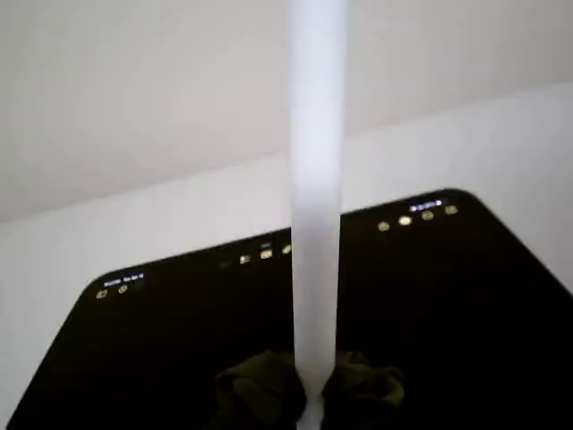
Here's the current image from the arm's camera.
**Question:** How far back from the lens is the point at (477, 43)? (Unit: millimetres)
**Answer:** Roughly 263 mm

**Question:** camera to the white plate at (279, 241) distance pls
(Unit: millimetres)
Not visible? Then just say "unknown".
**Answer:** unknown

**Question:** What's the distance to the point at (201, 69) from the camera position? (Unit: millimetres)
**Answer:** Roughly 282 mm

